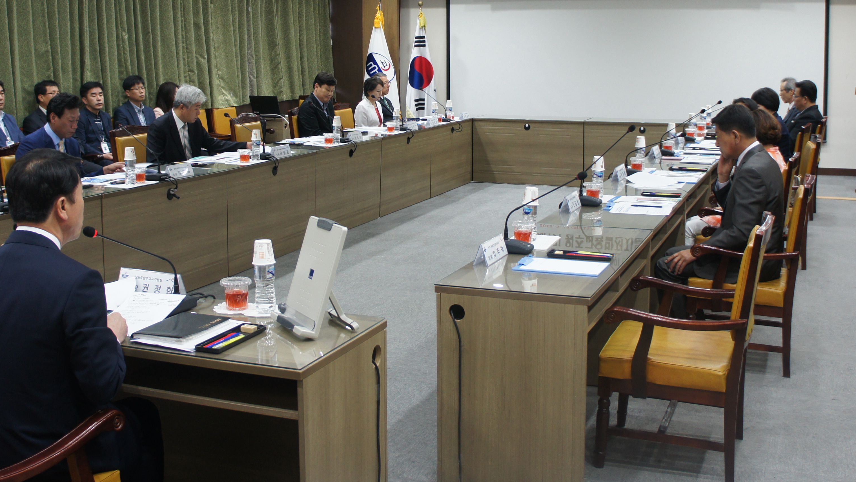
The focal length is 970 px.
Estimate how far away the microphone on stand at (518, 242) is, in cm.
397.1
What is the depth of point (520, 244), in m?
3.906
